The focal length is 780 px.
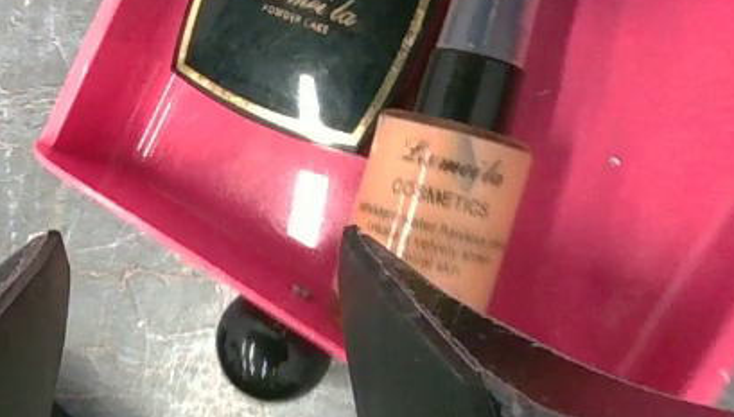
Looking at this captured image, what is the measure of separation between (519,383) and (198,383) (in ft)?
0.549

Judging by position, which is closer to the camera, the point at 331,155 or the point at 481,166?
the point at 481,166

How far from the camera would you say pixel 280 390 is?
0.642 feet

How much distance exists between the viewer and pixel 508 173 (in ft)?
0.595

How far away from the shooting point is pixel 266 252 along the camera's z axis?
0.218m

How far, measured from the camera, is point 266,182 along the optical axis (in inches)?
8.75

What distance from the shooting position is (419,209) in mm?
178

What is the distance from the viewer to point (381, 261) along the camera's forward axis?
0.129 m

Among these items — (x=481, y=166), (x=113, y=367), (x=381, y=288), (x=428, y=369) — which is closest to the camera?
(x=428, y=369)

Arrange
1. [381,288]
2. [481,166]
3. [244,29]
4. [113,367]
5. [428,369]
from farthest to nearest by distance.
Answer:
[113,367] → [244,29] → [481,166] → [381,288] → [428,369]

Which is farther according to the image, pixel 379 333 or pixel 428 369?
pixel 379 333

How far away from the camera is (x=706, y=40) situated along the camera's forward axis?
0.653 ft

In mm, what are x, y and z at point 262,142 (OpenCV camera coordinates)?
(-30, -19, 223)

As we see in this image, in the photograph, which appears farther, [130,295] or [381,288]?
[130,295]

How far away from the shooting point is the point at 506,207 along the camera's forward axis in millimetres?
183

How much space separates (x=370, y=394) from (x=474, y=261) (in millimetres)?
62

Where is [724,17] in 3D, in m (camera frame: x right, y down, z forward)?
(0.082, -0.045, 0.199)

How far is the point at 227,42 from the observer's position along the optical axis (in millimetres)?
208

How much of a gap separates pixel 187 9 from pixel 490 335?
5.86 inches

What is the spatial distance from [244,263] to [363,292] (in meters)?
0.074

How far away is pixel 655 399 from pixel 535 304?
12.6cm

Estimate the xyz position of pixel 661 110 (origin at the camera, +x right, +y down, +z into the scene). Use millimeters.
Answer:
(68, -24, 201)
